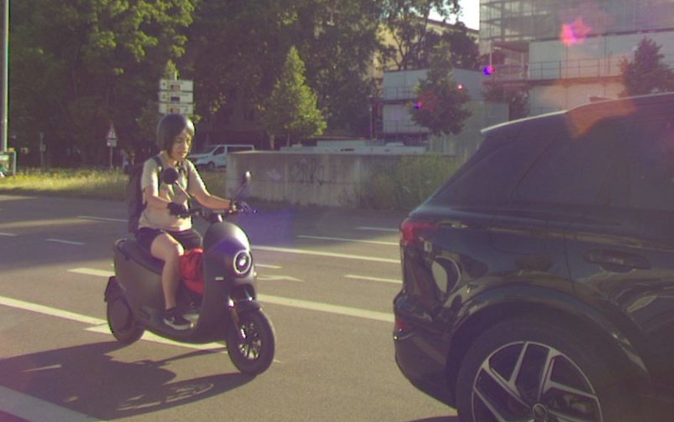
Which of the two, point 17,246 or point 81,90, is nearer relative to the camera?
point 17,246

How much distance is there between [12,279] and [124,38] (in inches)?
2134

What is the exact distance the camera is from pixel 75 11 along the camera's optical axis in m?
63.1

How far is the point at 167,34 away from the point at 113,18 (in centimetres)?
494

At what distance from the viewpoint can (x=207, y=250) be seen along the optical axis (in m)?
5.94

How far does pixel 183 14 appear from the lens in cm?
6285

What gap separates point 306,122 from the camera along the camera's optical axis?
40.5 meters

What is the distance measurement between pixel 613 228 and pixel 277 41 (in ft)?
236

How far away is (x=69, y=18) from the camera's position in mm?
59988

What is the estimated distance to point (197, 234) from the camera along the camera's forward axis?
597 centimetres

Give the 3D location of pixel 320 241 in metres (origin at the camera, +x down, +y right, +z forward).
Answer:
(0.43, -0.25, 12.48)

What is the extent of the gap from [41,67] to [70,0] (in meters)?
5.40

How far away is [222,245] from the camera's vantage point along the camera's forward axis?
5350mm

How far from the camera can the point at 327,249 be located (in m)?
11.6

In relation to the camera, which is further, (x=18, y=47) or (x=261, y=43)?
(x=261, y=43)

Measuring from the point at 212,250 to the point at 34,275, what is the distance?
15.4ft

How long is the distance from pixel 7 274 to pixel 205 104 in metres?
67.8

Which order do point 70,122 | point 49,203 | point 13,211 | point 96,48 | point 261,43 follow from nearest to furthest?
1. point 13,211
2. point 49,203
3. point 96,48
4. point 70,122
5. point 261,43

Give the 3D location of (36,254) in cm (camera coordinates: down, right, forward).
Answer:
(56, -416, 1159)

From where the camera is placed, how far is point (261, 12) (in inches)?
2860

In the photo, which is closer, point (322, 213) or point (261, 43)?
point (322, 213)

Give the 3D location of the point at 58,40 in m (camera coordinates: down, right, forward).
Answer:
(-12.70, -21.35, 62.78)

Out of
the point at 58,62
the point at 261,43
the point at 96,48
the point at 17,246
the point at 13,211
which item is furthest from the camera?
the point at 261,43
